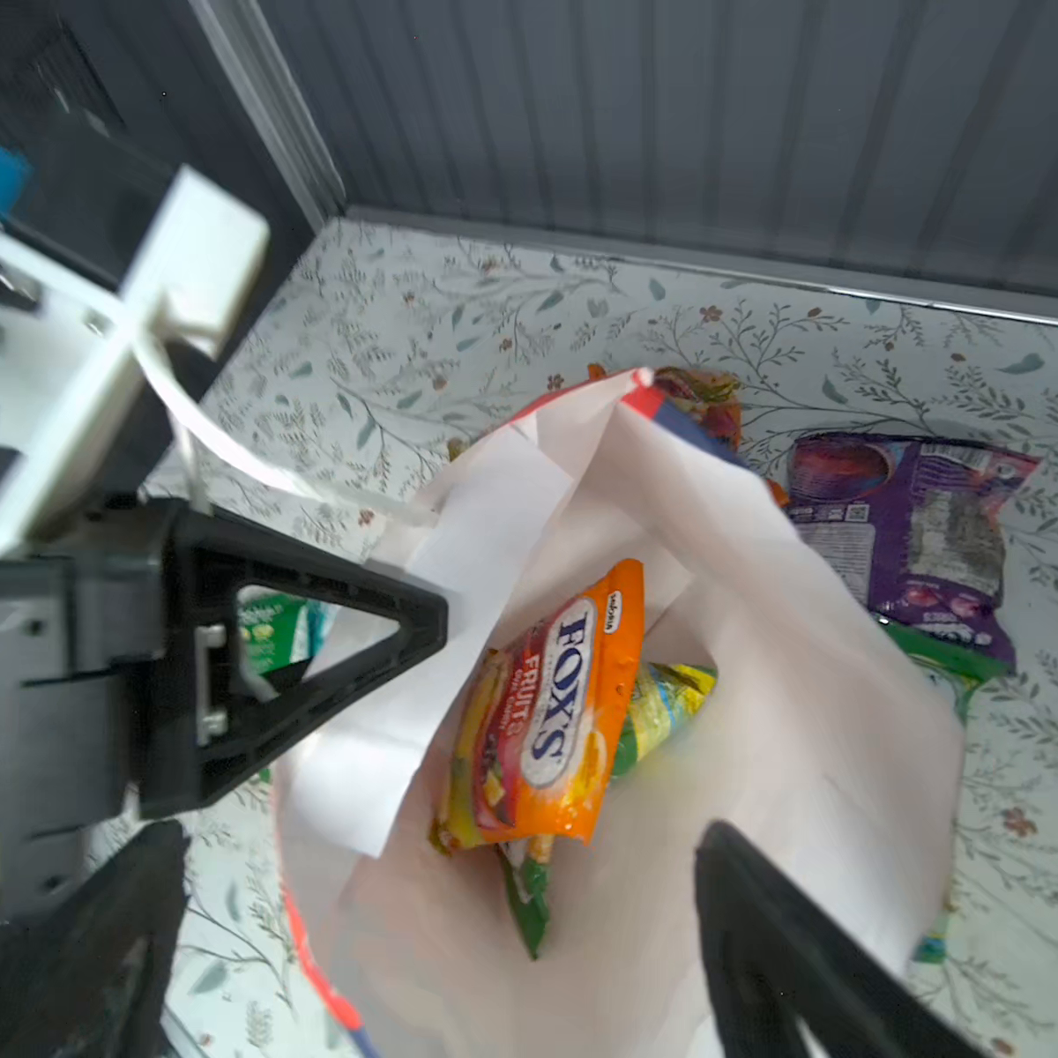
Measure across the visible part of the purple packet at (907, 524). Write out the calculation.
Physical size ≈ 11.9 cm
Edges: (895, 621), (918, 438)
Apparent size = √((918 − 895)² + (621 − 438)²) = 184 px
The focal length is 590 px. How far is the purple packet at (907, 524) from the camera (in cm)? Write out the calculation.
Distance = focal length × physical size / apparent size = 590 × 11.9 / 184 = 38.2 cm
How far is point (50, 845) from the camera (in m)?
0.108
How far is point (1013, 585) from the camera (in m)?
0.379
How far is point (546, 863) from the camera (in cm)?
30.7
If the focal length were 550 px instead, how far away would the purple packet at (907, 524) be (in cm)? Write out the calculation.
Distance = focal length × physical size / apparent size = 550 × 11.9 / 184 = 35.6 cm
